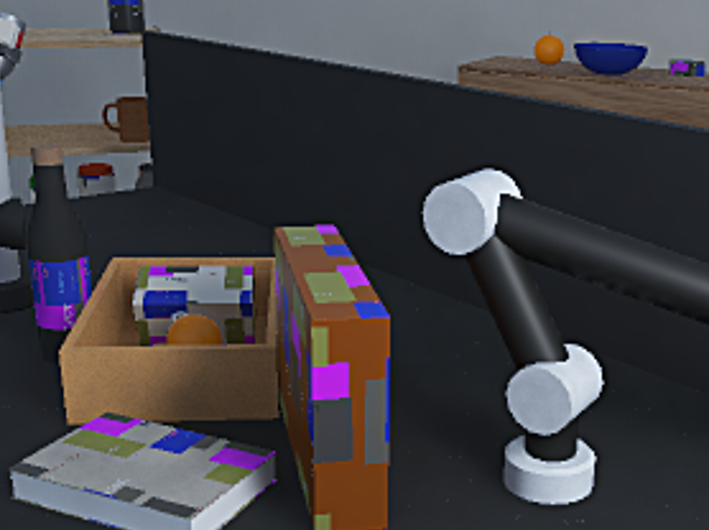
Of the point at x=299, y=421 and the point at x=256, y=230, which is a longer way from the camera?

the point at x=256, y=230

What's farther from the viewpoint: the bottle at pixel x=54, y=253 or the book at pixel x=146, y=477?

the bottle

Could you estimate how far the point at x=233, y=337 is from the camera, in mm?

1192 millimetres

which is deeper the point at x=95, y=307 or the point at x=434, y=222

the point at x=95, y=307

Which is the more distant of the box at pixel x=195, y=296 and the point at x=263, y=414?

the box at pixel x=195, y=296

